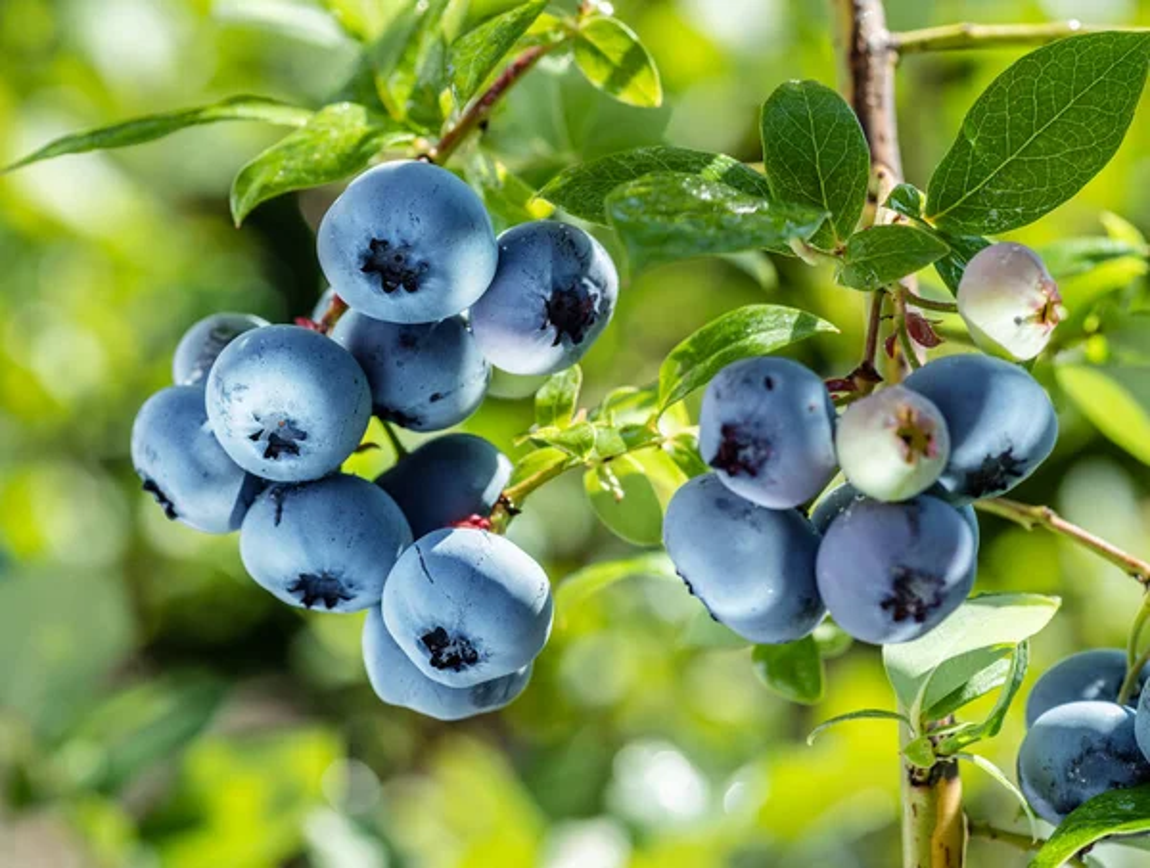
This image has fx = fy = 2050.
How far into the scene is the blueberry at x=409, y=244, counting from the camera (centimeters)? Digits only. 18.8
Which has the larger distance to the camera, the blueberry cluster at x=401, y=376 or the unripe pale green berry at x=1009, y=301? blueberry cluster
